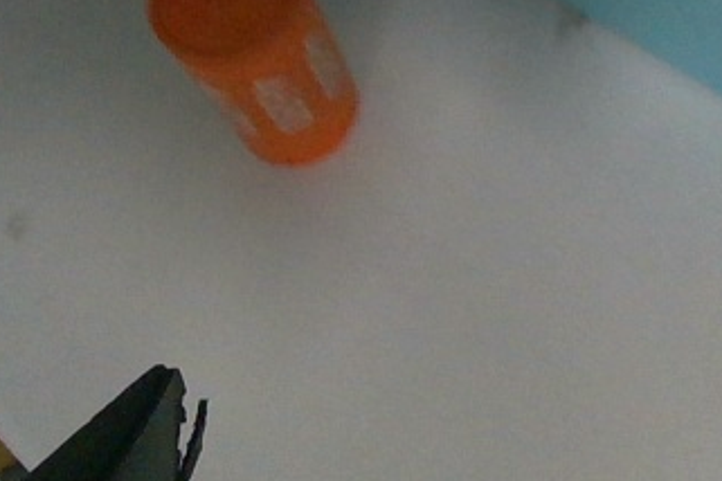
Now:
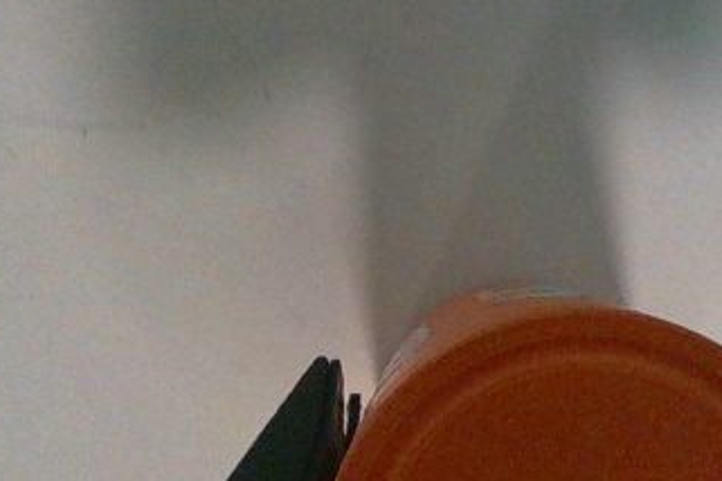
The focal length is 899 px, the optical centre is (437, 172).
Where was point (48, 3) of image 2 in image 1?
[71, 19]
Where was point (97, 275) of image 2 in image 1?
[110, 119]
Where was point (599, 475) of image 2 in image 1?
out of view
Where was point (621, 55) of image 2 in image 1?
out of view
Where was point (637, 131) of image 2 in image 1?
out of view
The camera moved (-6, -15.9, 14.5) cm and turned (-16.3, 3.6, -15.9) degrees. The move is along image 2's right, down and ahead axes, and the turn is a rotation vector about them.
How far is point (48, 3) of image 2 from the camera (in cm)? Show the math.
Same point in image 1: (71, 19)
Lens distortion: small
With the camera's turn undone = (71, 19) rotated by (16.3, -3.6, 15.9) degrees = (60, -394)
Disparity in y = -394 − 3 = -397 px
Pixels from centre = -394 − 172 = -566 px
Depth = (focal length × move down − pixels from centre × move ahead) / disparity = (899 × (-15.9) − (-566) × 14.5) / (-397) = (-14294.1 − (-8207)) / (-397) = -6087.1 / (-397) = 15.3 cm
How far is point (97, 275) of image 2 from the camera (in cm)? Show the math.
Same point in image 1: (110, 119)
Lens distortion: small
With the camera's turn undone = (110, 119) rotated by (16.3, -3.6, 15.9) degrees = (85, -260)
Disparity in y = -260 − 275 = -535 px
Pixels from centre = -260 − 172 = -432 px
Depth = (focal length × move down − pixels from centre × move ahead) / disparity = (899 × (-15.9) − (-432) × 14.5) / (-535) = (-14294.1 − (-6264)) / (-535) = -8030.1 / (-535) = 15.0 cm
